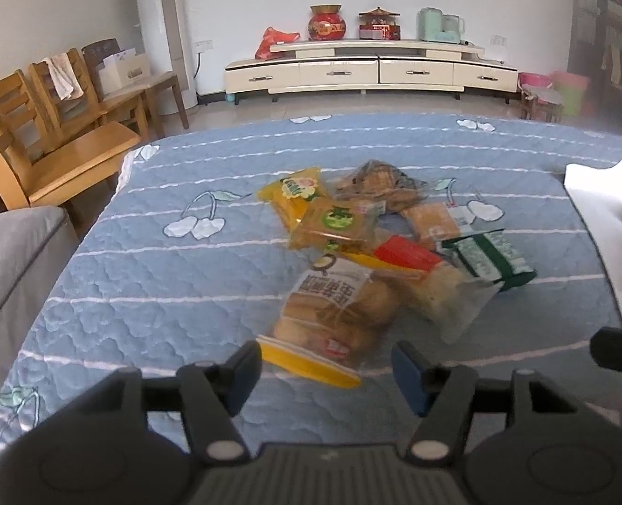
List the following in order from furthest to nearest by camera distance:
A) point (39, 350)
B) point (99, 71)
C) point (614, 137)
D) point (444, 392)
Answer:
point (99, 71), point (614, 137), point (39, 350), point (444, 392)

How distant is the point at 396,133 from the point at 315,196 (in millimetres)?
245

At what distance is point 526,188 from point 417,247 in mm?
202

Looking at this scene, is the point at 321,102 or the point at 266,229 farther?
the point at 321,102

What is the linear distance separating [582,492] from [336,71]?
8.513 feet

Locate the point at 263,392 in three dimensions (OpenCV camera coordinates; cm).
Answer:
(-2.6, 7.6, 18.0)

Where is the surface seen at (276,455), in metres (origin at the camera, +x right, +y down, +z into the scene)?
(-0.007, 0.037, 0.057)

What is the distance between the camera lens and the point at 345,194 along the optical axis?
26.5cm

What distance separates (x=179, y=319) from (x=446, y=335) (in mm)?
173

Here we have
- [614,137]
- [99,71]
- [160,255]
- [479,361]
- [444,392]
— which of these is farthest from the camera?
[99,71]

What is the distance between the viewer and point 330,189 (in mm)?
280

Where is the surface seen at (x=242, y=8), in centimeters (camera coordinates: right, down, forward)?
(-56.5, -193.8, 224.4)

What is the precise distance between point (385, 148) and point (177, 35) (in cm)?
295.3

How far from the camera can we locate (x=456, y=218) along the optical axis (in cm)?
28.8

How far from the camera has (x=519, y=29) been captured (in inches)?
75.71

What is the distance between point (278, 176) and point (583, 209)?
0.330m

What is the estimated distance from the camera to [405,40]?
206.7 centimetres

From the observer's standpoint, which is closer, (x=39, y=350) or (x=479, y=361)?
(x=479, y=361)

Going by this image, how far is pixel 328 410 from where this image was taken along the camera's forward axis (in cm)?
16.9

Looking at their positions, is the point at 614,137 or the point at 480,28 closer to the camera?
the point at 614,137

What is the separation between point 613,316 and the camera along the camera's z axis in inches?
7.26

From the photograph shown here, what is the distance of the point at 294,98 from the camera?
7.992 ft

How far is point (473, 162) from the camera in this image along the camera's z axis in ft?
1.213
